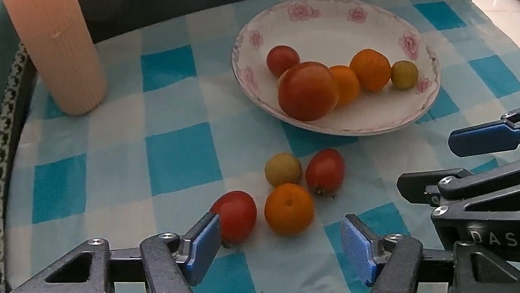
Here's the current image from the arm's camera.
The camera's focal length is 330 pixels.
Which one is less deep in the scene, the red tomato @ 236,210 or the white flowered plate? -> The red tomato
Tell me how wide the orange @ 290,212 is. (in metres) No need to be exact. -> Around 0.03 metres
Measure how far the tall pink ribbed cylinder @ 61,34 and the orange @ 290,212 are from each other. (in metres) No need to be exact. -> Around 0.21 metres
